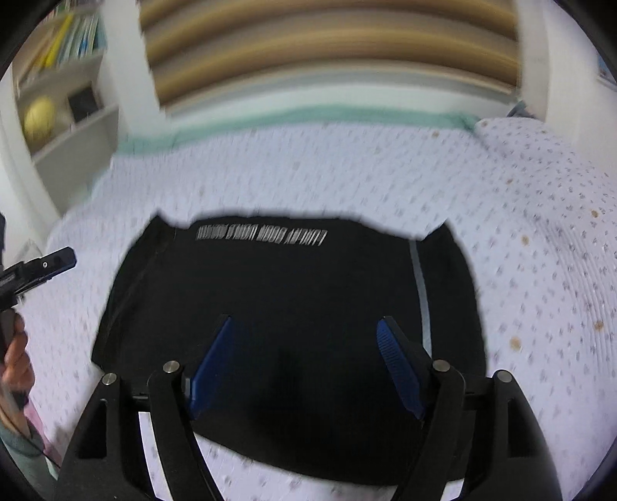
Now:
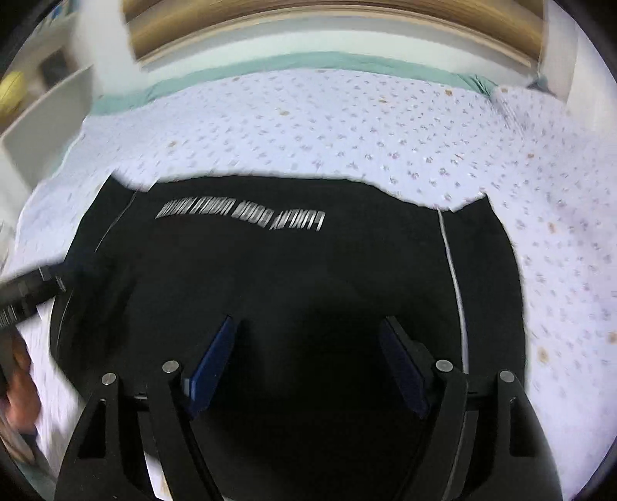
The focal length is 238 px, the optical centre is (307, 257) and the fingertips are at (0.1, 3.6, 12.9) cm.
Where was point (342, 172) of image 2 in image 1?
[342, 214]
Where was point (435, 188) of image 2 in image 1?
[419, 222]
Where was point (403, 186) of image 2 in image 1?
[390, 222]
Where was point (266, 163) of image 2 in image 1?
[284, 209]
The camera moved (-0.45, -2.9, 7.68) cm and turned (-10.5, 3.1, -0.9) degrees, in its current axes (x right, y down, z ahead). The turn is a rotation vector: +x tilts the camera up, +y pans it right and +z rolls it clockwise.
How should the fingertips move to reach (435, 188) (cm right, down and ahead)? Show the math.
In image 1: (419, 222)
Lens distortion: too large to triangulate
Estimated depth: about 26.2 cm
Right of the camera: about 16.3 cm
Down from the camera: about -8.9 cm
From the fingertips = (right, down, depth) - fingertips = (16.3, -8.9, 26.2) - (0.1, 3.6, 12.9) = (16.2, -12.5, 13.3) cm
Would closing now pinch that exact spot? no
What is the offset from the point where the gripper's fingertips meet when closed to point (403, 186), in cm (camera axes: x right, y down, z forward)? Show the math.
In image 1: (390, 222)
Lens distortion: too large to triangulate
Estimated depth: about 27.0 cm
Right of the camera: about 11.9 cm
Down from the camera: about -8.9 cm
From the fingertips = (right, down, depth) - fingertips = (11.9, -8.9, 27.0) - (0.1, 3.6, 12.9) = (11.8, -12.5, 14.1) cm
Would closing now pinch that exact spot? no
